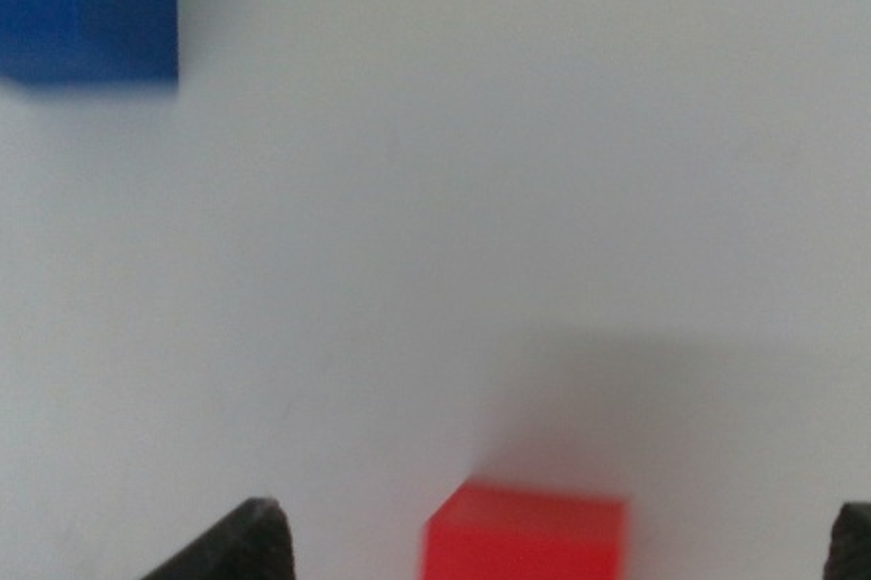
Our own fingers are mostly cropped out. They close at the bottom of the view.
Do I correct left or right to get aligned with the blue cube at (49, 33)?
Left, judging by the image.
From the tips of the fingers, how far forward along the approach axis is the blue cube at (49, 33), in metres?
Still 0.129 m.
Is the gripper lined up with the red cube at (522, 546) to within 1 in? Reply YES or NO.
NO.
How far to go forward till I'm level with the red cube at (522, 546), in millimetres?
About 72 mm.
